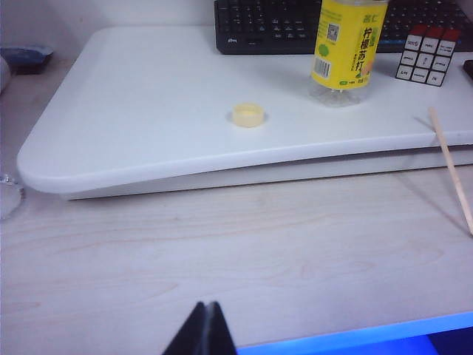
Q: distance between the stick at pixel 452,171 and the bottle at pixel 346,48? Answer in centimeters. About 15.9 cm.
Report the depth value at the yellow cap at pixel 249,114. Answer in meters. I'd say 0.336 m.
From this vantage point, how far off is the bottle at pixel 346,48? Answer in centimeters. The camera is 33.7 cm from the bottle at pixel 346,48.
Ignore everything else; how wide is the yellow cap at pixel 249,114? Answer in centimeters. Looks like 3.3 cm.
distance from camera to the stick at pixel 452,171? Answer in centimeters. Somewhere near 32.4 cm.
